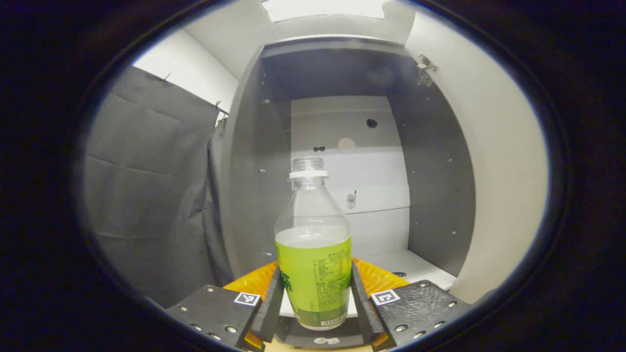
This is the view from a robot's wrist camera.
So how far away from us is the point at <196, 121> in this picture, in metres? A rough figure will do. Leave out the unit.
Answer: 0.86
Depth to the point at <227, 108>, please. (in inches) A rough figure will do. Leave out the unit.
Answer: 50
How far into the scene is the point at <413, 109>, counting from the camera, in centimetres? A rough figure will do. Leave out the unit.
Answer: 33
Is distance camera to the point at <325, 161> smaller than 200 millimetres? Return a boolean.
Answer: False
